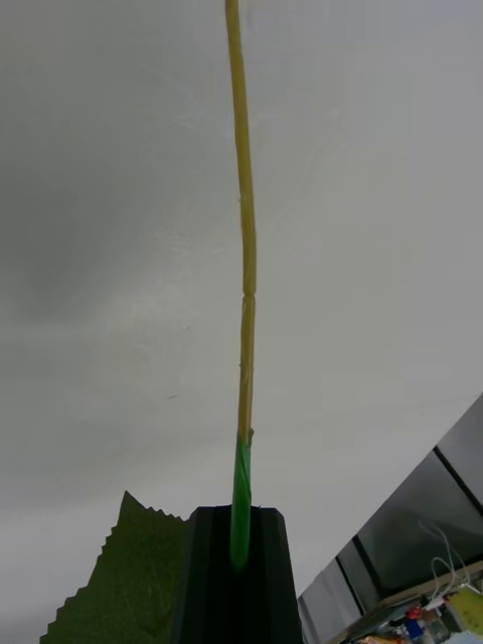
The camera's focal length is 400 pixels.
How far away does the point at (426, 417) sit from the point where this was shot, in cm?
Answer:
40cm
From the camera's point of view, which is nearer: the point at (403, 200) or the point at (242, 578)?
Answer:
The point at (242, 578)
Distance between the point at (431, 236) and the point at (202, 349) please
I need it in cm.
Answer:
15cm
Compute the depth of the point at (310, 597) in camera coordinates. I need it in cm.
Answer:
350cm
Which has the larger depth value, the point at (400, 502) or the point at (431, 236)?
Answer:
The point at (400, 502)
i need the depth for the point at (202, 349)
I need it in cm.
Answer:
23cm
